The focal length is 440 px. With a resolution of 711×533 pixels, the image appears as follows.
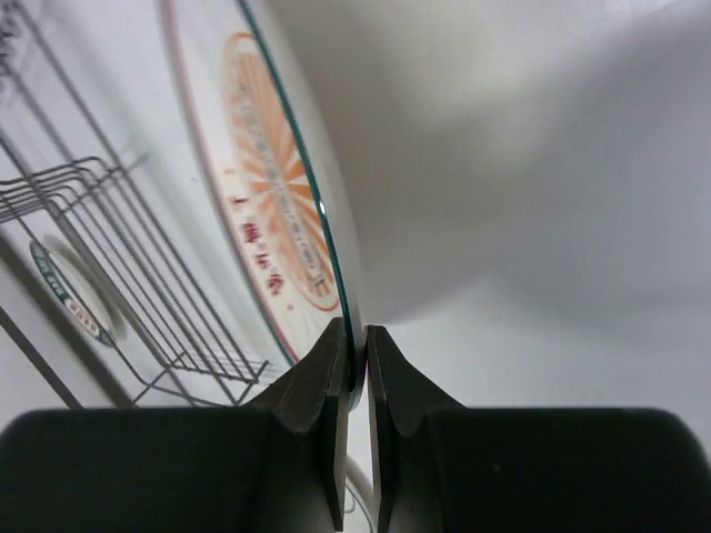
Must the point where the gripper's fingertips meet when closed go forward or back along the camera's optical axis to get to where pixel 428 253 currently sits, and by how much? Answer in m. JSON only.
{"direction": "forward", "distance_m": 0.046}

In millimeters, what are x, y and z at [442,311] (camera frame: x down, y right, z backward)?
(19, 38, -210)

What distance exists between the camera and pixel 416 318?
0.224 m

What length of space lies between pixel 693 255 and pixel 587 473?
0.133m

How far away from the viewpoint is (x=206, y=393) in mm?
528

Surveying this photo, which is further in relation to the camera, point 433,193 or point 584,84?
point 433,193

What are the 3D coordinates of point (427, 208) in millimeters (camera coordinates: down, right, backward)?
(-26, 26, -181)

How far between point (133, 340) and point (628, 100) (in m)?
0.626

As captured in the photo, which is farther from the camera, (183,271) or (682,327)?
(183,271)

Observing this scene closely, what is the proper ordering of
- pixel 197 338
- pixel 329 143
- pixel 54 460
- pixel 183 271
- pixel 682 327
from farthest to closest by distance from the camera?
1. pixel 197 338
2. pixel 183 271
3. pixel 329 143
4. pixel 682 327
5. pixel 54 460

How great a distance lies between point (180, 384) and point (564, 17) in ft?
1.923

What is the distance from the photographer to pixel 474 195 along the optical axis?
16.5 centimetres

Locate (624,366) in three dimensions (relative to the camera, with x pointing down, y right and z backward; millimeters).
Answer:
(37, 101, -168)

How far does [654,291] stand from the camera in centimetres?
14.5

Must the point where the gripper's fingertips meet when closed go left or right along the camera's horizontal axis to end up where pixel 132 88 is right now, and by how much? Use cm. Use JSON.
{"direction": "left", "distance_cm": 13.6}

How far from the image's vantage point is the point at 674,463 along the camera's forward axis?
3.2 centimetres

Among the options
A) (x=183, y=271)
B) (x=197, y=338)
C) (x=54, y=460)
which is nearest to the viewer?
(x=54, y=460)

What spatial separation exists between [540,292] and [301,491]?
5.55 inches

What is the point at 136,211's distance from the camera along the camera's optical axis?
1.174ft

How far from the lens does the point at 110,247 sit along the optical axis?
17.39 inches

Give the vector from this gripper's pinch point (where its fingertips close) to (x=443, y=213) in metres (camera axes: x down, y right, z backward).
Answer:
(-0.045, 0.035, -0.029)

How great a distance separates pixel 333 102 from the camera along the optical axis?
17.9 cm

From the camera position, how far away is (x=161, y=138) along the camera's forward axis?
27.3 centimetres

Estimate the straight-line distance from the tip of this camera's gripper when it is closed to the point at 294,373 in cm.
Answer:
5.2

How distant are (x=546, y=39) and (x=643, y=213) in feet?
0.198

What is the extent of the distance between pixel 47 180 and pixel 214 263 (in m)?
0.254

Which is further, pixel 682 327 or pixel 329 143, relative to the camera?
pixel 329 143
